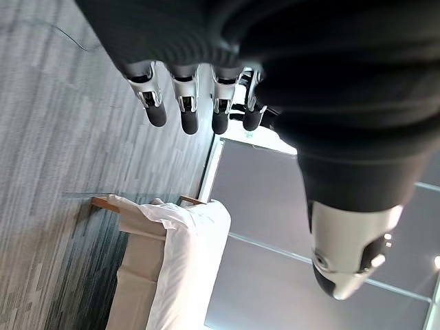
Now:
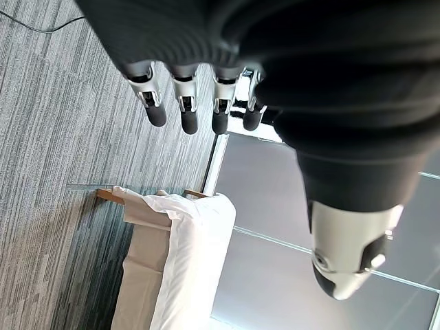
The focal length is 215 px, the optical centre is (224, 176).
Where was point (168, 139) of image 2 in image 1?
[164, 146]
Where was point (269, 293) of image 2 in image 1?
[263, 300]
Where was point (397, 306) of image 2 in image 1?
[389, 314]
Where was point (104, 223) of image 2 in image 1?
[99, 231]
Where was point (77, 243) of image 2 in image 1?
[71, 251]
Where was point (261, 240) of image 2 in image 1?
[256, 246]
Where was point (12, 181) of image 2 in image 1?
[7, 190]
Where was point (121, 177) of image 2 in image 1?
[116, 184]
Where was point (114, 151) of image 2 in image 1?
[110, 159]
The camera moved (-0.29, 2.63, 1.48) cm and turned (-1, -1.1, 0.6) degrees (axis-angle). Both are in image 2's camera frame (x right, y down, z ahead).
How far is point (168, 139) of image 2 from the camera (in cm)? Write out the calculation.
Same point in image 1: (164, 146)
Lens distortion: small
Corrected for the turn = (164, 146) rotated by (1, 1.1, -0.6) degrees = (168, 143)
Disparity in y = 143 - 139 = 4 px, too small to triangulate
Depth by eye: about 143.7 cm
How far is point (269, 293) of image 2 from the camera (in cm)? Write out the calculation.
Same point in image 1: (263, 300)
Lens distortion: small
Corrected for the turn = (263, 300) rotated by (1, 1.1, -0.6) degrees = (268, 295)
Disparity in y = 295 - 293 = 2 px, too small to triangulate
Depth by eye: about 203.5 cm
